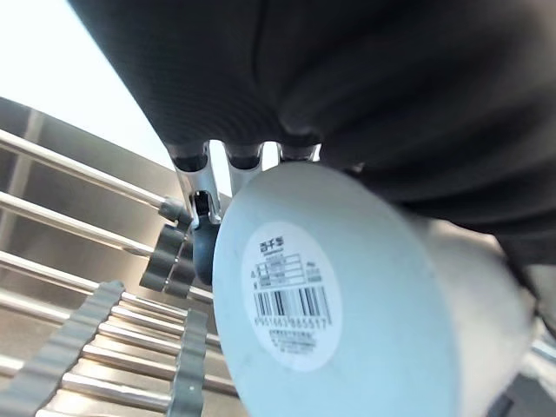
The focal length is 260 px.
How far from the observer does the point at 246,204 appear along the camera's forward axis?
0.09 m

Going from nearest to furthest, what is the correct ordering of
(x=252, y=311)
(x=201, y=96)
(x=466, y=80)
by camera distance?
1. (x=466, y=80)
2. (x=201, y=96)
3. (x=252, y=311)

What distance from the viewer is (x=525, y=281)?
70mm

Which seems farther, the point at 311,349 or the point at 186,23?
the point at 311,349

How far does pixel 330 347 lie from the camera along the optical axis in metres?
0.07

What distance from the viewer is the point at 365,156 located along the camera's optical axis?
2.42 inches

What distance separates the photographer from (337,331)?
0.07 m

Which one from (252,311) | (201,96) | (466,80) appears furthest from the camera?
(252,311)

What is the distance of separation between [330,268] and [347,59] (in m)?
0.05

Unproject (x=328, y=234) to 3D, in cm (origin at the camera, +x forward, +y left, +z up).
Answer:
(7.2, -1.2, -0.5)

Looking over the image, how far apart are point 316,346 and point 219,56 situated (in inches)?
3.01

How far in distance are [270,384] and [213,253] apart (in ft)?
0.25

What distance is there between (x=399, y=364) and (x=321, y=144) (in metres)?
0.06

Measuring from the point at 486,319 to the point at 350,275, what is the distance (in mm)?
31

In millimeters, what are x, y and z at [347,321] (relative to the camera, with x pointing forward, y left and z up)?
(68, -16, -27)

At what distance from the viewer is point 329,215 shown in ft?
0.23

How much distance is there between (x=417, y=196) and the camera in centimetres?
6.0

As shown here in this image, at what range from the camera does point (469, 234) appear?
6.7 cm

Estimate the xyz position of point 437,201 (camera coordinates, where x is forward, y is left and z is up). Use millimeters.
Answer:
(61, -35, 4)

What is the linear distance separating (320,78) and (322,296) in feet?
0.18

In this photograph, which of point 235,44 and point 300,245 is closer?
point 235,44

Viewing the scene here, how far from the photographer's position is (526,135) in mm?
50
